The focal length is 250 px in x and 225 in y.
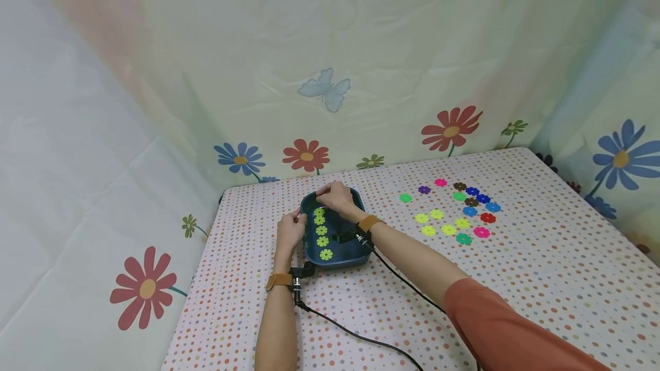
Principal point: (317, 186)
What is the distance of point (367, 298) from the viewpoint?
0.53m

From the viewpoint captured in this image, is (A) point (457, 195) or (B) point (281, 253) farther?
(A) point (457, 195)

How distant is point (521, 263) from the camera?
521 millimetres

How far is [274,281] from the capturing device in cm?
49.5

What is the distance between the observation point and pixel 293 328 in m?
0.46

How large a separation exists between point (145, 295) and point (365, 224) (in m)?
0.49

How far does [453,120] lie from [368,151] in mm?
248

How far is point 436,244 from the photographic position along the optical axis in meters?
0.59

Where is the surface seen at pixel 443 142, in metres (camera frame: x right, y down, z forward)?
(0.379, -0.148, 0.736)

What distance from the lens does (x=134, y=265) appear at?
50.3cm

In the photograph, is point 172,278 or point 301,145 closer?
point 172,278

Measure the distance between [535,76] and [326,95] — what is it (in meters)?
0.51

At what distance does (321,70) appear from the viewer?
55.2 cm

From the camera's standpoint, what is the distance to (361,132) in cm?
71.0

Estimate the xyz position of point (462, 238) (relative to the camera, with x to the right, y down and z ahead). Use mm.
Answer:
(349, 138, 585)

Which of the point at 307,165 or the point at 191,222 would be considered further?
the point at 307,165

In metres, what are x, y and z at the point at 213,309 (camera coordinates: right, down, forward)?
(-0.249, 0.328, 0.589)

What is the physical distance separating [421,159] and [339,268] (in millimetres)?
474

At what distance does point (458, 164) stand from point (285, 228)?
57.4 centimetres

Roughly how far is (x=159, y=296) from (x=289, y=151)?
0.52 m

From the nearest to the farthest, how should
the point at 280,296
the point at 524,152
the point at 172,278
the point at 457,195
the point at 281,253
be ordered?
the point at 280,296
the point at 281,253
the point at 172,278
the point at 457,195
the point at 524,152

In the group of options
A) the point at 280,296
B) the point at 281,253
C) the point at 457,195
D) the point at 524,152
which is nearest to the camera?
the point at 280,296

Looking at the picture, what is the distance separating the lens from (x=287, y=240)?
0.55 metres
